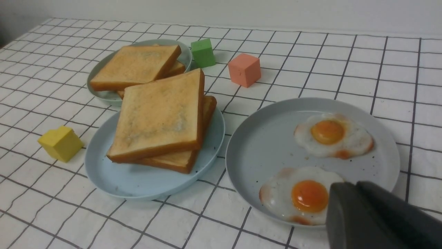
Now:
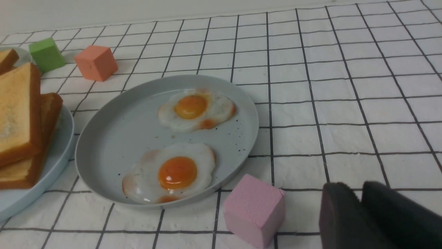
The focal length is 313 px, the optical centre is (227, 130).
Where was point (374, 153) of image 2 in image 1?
out of view
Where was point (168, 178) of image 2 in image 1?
[300, 198]
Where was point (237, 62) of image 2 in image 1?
[379, 91]
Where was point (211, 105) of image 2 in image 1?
[349, 136]
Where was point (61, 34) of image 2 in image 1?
[213, 32]
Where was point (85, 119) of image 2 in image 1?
[232, 122]
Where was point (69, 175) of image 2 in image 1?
[216, 171]
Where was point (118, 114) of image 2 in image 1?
[260, 124]
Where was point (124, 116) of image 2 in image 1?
[264, 126]
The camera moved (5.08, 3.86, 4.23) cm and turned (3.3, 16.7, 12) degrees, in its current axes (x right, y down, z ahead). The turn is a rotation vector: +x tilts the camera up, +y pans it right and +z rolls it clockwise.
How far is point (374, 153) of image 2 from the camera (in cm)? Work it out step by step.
Match in image 1: out of view, so can't triangulate
Depth ~ 29.3 cm
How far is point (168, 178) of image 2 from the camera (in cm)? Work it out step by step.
Match in image 1: (300, 198)
Lens distortion: small
Without the rotation = (300, 198) rotated by (-3.3, -16.7, -12) degrees = (223, 208)
Disparity in x = 223 - 168 = 55 px
Pixels from centre = 223 - 227 = -4 px
Depth = (focal length * move right - pixels from centre * move ahead) / disparity = (313 * 5.08 - (-4) * 4.23) / 55 = (1590.04 - (-16.92)) / 55 = 1606.96 / 55 = 29.2 cm
